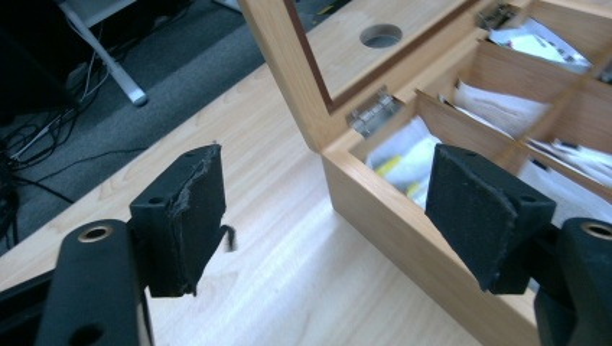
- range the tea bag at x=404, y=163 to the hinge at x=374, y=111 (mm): 41
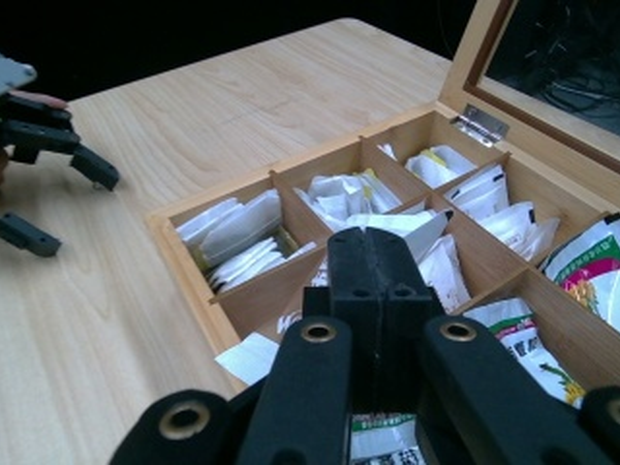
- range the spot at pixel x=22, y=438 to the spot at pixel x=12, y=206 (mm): 213
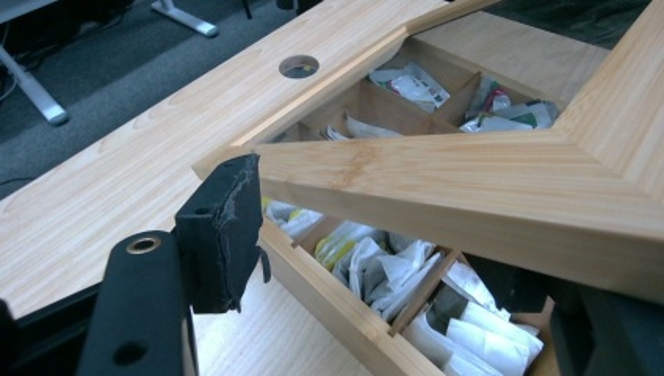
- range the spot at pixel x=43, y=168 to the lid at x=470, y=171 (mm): 1581
